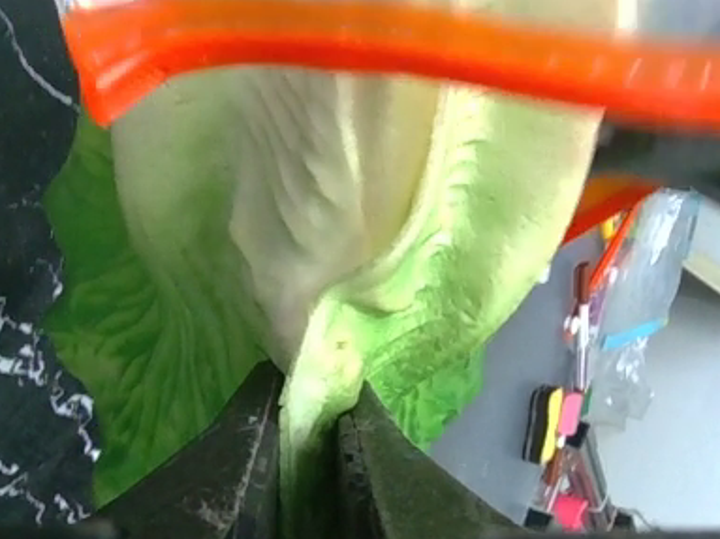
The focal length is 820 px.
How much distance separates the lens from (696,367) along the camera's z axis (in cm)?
249.4

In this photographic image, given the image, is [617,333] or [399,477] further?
[617,333]

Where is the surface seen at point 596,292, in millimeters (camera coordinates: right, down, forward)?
(238, 23, 832)

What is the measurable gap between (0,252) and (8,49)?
0.067 meters

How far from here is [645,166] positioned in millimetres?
130

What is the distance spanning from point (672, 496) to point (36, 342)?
2295 mm

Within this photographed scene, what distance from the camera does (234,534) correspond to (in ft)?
0.231

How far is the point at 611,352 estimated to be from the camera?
902 millimetres

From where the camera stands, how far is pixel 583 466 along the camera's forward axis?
34.96 inches

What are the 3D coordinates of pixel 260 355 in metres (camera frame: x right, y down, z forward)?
(-0.016, 0.013, 0.125)

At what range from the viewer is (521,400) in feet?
2.490

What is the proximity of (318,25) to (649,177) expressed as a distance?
0.206 feet

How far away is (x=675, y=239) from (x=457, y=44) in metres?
1.008

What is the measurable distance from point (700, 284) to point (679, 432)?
53.2cm

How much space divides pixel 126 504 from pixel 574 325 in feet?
2.557

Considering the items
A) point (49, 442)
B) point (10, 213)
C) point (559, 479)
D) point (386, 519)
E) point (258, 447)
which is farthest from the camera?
point (559, 479)

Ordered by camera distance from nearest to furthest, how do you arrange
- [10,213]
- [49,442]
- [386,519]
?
[386,519]
[10,213]
[49,442]

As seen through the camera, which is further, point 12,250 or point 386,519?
point 12,250

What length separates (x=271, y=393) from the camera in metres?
0.121

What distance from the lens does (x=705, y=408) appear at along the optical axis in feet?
7.925

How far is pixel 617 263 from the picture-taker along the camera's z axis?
85.7 centimetres

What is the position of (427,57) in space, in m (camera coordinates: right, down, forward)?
(0.008, -0.027, 0.102)
